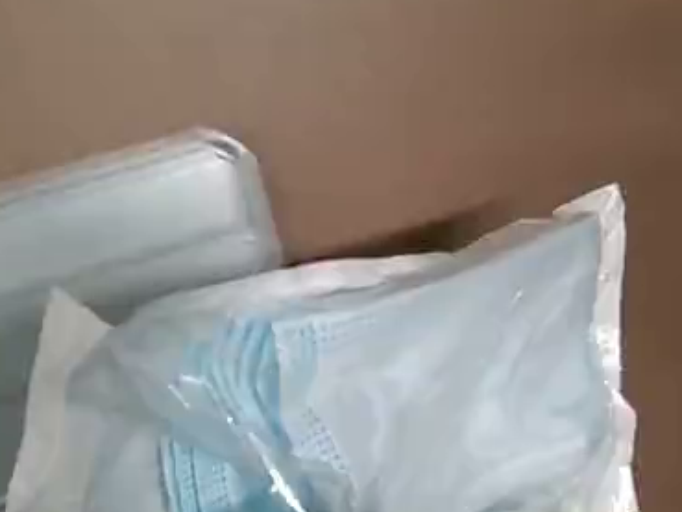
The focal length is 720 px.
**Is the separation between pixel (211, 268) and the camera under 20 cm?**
nope

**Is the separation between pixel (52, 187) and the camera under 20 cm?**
nope

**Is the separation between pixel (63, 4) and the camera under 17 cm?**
nope

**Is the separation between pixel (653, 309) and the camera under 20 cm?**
nope

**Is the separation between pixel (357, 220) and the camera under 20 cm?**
nope

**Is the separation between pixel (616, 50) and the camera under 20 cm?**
nope

